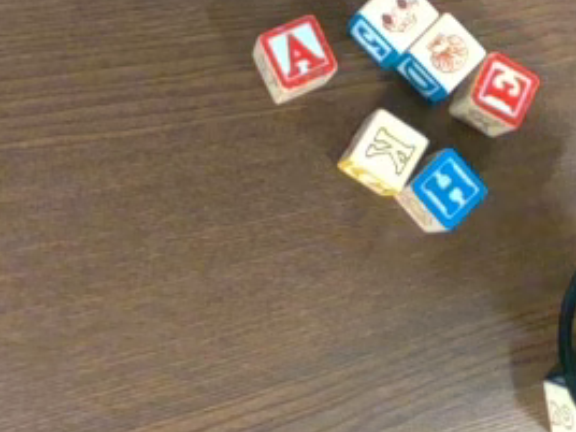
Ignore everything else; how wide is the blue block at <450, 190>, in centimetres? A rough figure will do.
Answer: I'd say 3cm.
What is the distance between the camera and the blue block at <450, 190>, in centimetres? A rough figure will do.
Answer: That's 35cm.
